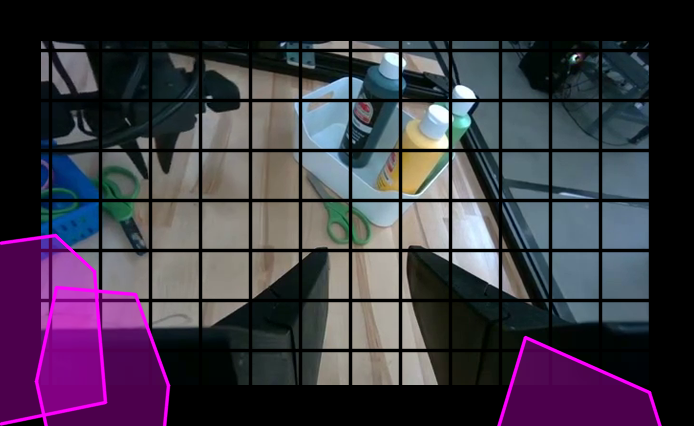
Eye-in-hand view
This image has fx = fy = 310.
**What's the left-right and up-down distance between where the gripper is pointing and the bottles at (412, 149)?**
Right: 0.058 m, up: 0.005 m.

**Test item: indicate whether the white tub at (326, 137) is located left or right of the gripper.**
Left.

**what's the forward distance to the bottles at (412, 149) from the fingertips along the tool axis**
0.221 m.

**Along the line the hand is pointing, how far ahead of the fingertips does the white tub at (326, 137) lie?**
0.395 m.

